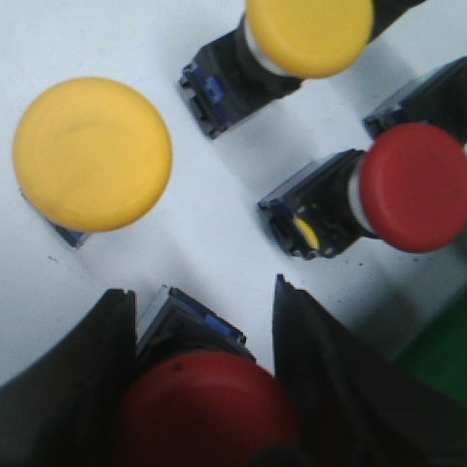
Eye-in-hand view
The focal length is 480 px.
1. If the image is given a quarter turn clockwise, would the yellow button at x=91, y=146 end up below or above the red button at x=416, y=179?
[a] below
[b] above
b
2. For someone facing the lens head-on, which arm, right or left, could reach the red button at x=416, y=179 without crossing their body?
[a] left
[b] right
a
